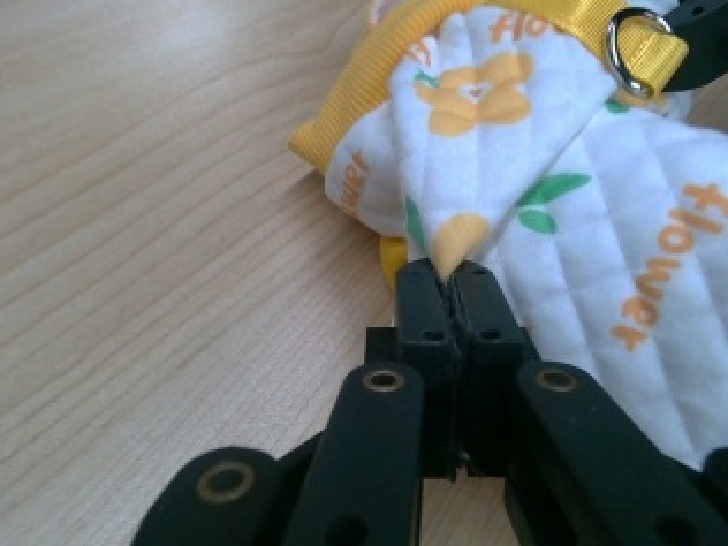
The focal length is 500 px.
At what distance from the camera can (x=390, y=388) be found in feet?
0.221

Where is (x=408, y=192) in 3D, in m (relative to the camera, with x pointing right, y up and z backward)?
(0.009, 0.016, -0.102)

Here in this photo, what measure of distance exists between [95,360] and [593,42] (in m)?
0.148

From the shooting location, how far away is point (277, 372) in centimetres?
13.9

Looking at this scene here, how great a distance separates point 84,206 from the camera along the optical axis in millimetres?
154

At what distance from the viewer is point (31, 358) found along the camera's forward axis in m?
0.131

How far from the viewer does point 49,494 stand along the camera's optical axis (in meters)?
0.118

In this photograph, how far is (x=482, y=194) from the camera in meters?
0.094

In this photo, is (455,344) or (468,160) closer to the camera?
(455,344)

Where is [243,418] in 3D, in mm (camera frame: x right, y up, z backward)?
(-31, -38, -131)

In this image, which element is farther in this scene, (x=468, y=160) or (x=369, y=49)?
(x=369, y=49)

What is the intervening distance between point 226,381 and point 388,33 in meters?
0.104

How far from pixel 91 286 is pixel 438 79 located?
0.109 meters

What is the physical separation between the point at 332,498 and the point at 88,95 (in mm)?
176

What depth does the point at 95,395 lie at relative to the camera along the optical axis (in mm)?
129

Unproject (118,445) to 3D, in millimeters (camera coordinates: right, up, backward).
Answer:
(-60, -42, -124)

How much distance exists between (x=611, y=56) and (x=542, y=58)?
0.054 feet

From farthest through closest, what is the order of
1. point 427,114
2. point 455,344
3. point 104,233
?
point 104,233
point 427,114
point 455,344

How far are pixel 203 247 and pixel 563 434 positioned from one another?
12.3cm

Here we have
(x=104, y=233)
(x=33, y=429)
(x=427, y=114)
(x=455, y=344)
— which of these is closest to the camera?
(x=455, y=344)

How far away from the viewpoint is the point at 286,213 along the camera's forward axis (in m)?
0.164

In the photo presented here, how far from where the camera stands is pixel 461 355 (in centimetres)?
7.8

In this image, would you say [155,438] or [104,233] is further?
[104,233]
